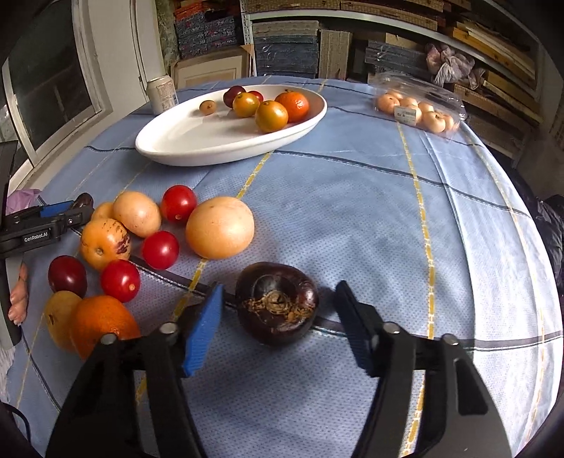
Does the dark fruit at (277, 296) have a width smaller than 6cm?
yep
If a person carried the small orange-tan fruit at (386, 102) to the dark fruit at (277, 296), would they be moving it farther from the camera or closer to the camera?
closer
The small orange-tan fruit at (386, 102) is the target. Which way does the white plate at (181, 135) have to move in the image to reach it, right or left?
right
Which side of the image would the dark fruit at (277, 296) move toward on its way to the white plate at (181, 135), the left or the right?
left
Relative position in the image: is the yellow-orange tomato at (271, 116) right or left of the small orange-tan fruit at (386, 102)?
left
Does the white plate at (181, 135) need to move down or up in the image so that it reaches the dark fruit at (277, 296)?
down
